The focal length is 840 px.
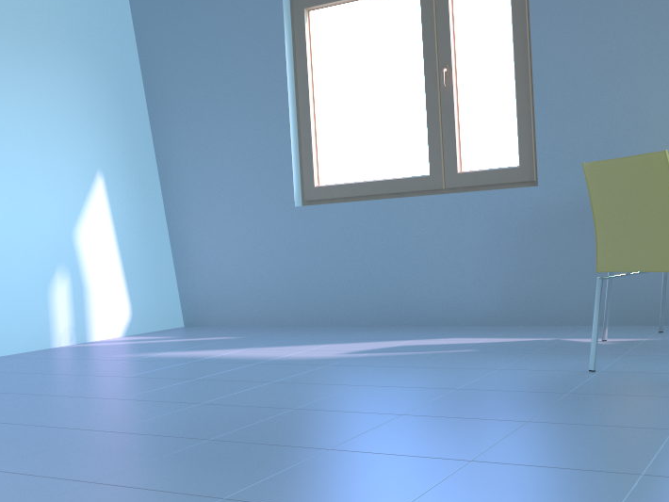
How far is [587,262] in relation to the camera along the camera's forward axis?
4.09m

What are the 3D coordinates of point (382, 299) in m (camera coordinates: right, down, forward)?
(0.27, 0.28, 4.69)

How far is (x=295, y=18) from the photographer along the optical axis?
4981 millimetres

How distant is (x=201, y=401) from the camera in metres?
2.67

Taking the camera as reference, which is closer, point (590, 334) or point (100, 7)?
point (590, 334)

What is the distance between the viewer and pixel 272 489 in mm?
1643

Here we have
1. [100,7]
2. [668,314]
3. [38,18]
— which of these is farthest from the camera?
[100,7]

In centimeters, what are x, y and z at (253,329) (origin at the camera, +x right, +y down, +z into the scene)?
(-48, 47, 499)

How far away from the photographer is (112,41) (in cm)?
537

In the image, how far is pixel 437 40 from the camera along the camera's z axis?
14.8 feet

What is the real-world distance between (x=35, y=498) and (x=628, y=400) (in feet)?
4.99

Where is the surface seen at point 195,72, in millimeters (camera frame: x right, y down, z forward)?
(-871, -1117, 5315)

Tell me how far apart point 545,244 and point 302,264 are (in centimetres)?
147

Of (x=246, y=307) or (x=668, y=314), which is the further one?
(x=246, y=307)

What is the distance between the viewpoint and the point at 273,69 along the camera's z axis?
16.4 feet

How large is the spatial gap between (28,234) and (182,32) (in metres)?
1.67

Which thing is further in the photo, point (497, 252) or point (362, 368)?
point (497, 252)

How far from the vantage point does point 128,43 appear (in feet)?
18.0

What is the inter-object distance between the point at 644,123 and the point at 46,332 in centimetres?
327

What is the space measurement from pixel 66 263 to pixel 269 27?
71.0 inches

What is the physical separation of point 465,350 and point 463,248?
41.8 inches

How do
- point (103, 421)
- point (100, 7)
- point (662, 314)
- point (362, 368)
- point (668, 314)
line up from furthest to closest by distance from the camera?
point (100, 7) > point (668, 314) > point (662, 314) > point (362, 368) > point (103, 421)

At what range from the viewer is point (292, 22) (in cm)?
502
